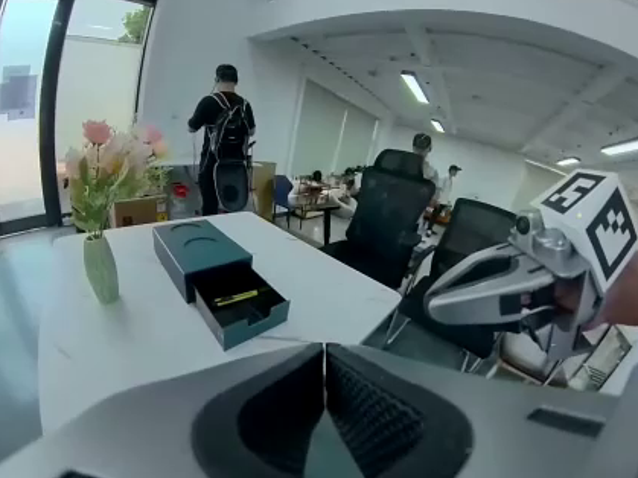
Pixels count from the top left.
Could a parallel gripper set to 7.6 cm close around the box at pixel (209, 268)? Write 1 for yes and 0 for no. 0
i need the depth for the box at pixel (209, 268)
Use centimetres. Use a full sentence. The z-distance from the camera to the box at pixel (209, 268) is 40.7 cm.
